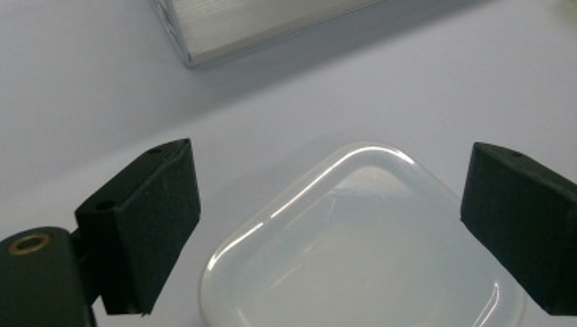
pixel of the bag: not visible
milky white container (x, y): (361, 257)
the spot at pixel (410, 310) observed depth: 14.1cm
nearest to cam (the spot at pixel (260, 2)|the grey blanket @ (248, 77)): not in the image
